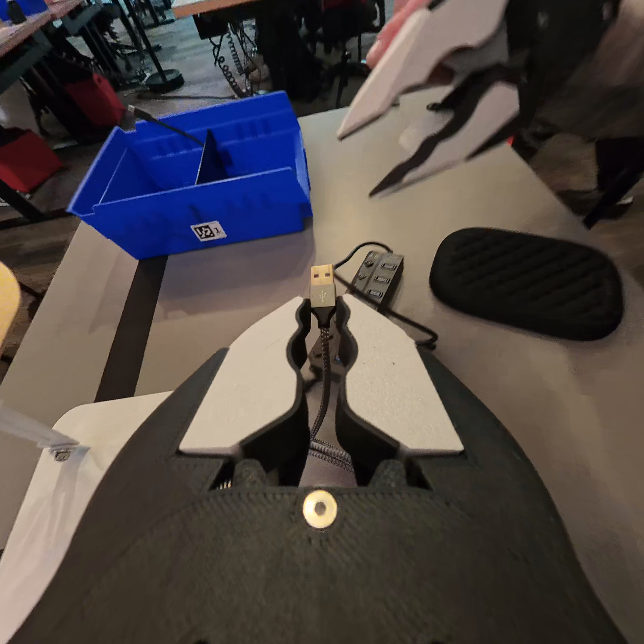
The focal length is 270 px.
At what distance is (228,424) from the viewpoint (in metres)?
0.068

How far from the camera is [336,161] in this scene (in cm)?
48.5

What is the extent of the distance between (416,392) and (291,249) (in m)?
0.345

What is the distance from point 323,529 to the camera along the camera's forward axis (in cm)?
4.7

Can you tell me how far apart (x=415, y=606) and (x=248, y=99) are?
1.834ft

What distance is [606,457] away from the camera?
0.737ft

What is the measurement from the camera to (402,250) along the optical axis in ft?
1.193

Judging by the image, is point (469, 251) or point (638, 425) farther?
point (469, 251)

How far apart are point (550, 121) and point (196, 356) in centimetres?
45.5

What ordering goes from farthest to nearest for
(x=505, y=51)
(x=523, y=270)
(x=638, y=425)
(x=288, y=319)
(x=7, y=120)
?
(x=7, y=120), (x=523, y=270), (x=638, y=425), (x=505, y=51), (x=288, y=319)

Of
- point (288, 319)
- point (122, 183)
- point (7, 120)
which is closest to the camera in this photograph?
point (288, 319)

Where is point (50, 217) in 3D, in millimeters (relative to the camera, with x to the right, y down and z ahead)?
(-1867, -716, 1858)

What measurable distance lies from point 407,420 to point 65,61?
3647 mm

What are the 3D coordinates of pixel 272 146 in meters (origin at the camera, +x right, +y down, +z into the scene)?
(-0.086, -0.308, 0.473)

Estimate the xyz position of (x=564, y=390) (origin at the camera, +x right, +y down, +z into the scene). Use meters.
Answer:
(0.227, 0.065, 0.254)

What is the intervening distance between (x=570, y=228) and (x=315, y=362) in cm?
36.7

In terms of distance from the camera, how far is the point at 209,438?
0.065m

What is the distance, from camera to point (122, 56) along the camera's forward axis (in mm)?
3013

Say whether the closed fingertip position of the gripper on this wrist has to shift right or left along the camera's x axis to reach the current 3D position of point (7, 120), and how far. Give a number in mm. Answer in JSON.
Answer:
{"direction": "left", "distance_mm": 2592}

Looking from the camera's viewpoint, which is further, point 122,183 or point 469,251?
point 122,183

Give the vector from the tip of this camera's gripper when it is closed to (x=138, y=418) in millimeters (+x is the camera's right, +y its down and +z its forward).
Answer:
(-196, 113, 146)

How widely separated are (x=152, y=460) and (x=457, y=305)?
311 millimetres

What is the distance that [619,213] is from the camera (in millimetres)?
1262

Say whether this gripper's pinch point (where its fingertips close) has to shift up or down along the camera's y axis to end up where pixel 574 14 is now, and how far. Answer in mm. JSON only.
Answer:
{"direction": "up", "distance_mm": 152}

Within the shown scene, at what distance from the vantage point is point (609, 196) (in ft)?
1.991

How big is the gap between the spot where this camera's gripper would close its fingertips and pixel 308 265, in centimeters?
24.0

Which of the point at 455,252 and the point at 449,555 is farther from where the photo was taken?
the point at 455,252
